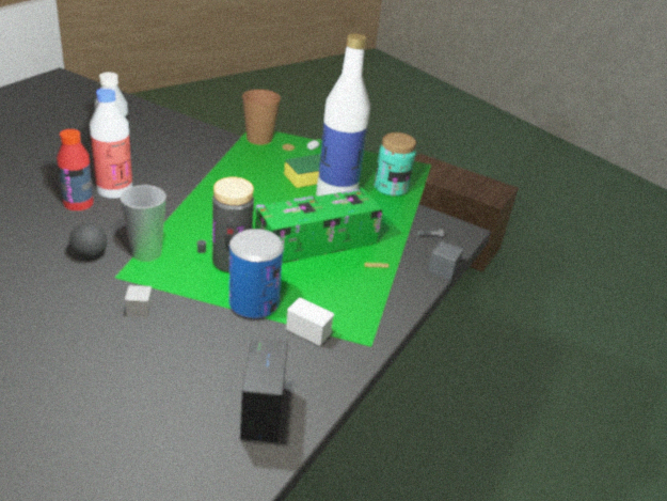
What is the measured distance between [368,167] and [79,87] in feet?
2.355

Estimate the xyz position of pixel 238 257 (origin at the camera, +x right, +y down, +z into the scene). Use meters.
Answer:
(-0.129, 0.010, 0.928)

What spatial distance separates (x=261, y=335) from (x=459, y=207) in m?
1.691

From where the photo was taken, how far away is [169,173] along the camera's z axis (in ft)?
4.253

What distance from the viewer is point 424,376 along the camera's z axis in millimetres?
2130

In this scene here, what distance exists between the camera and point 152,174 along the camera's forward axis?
1.287 metres

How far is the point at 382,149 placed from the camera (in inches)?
50.24

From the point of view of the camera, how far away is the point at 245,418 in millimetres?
789

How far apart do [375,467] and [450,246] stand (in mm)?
919

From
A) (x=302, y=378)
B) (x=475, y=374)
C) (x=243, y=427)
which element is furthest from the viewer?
(x=475, y=374)

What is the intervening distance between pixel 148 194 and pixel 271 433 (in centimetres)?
44.7

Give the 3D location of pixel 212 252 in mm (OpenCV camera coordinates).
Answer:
(-187, 3, 1060)

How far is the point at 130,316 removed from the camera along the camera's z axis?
37.85 inches

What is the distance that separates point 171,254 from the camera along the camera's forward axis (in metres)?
1.087

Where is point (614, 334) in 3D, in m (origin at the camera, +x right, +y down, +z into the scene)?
(0.960, 0.289, 2.397)

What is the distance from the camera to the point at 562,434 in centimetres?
200.4

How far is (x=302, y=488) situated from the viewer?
1.752 m

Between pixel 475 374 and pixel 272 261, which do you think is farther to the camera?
pixel 475 374

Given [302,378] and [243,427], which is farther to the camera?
[302,378]

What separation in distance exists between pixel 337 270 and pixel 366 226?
0.094 meters

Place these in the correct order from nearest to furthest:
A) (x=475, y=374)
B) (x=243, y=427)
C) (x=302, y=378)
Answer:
(x=243, y=427)
(x=302, y=378)
(x=475, y=374)

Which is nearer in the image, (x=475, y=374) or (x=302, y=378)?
(x=302, y=378)

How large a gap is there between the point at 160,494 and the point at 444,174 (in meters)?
2.039
